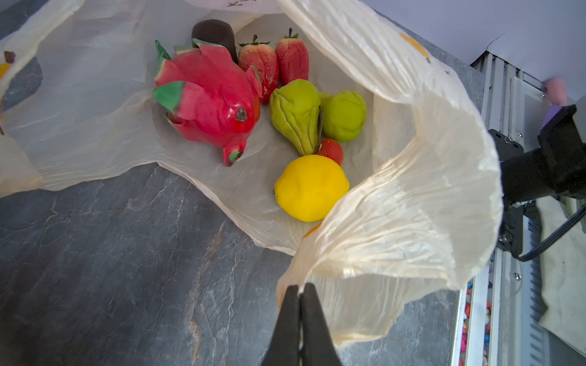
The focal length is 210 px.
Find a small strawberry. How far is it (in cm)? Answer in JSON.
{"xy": [330, 150], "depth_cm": 26.6}
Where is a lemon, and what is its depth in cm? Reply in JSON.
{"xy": [312, 184], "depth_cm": 21.9}
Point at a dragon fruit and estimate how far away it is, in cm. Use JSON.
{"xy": [208, 94], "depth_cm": 18.1}
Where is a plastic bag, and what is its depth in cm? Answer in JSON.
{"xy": [62, 126], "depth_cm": 24.2}
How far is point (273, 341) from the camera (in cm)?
6.3
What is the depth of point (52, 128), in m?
0.24
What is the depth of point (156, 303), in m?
0.20
